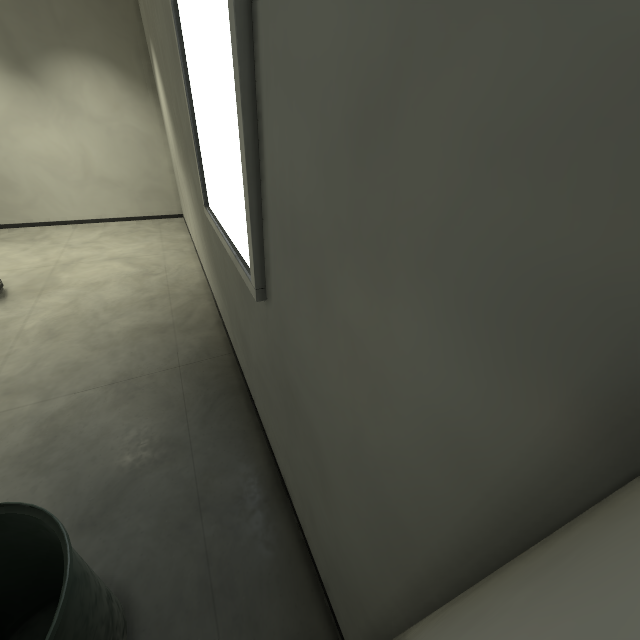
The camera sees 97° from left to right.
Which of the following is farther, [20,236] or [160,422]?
[20,236]

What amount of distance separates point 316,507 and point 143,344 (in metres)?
1.600

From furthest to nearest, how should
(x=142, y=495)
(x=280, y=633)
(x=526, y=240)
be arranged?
(x=142, y=495) > (x=280, y=633) > (x=526, y=240)

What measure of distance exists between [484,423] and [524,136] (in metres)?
0.202

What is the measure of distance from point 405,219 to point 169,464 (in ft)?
4.676

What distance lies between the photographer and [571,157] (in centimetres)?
14.5

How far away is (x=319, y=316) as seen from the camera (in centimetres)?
47.8

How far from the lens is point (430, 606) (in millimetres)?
362

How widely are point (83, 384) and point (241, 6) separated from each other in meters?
1.827

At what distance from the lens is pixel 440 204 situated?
221 millimetres

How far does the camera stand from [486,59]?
171 mm

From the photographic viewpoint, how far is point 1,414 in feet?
4.495

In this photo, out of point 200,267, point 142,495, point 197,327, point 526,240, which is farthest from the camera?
point 200,267

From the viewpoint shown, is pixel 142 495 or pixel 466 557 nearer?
pixel 466 557

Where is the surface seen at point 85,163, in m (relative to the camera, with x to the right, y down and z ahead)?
(-2.715, -1.812, 3.243)

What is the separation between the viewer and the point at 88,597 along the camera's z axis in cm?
63.7

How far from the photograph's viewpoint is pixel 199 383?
1607 millimetres

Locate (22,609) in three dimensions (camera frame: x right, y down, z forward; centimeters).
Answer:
(-86.5, 84.2, 81.5)

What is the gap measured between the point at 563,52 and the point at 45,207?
4.752 meters

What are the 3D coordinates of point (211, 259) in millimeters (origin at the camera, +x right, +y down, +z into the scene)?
(-718, -401, 1855)

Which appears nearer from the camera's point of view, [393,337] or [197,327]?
[393,337]

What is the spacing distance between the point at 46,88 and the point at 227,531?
14.173ft

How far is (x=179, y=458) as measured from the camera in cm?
125.7
